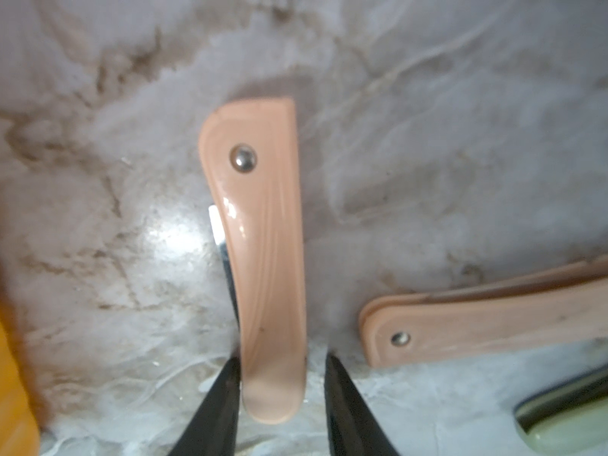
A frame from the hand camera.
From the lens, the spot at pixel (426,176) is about 68 mm away.
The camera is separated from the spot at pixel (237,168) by 56 mm.
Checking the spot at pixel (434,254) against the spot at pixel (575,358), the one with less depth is the spot at pixel (434,254).
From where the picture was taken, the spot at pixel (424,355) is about 83 mm away.
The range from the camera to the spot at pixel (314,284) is 80 mm.
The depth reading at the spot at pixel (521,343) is 81 mm.
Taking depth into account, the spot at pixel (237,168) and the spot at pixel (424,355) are 76 mm apart.
